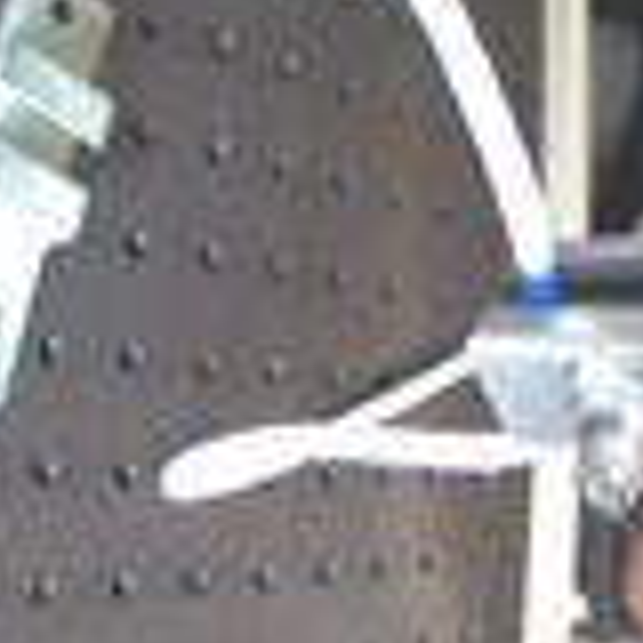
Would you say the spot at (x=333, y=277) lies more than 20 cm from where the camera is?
yes
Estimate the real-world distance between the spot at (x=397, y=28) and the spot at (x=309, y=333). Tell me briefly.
My estimate is 9.4 cm.
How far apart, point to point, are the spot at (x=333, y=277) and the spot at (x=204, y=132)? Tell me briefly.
Somewhere around 6.2 cm.
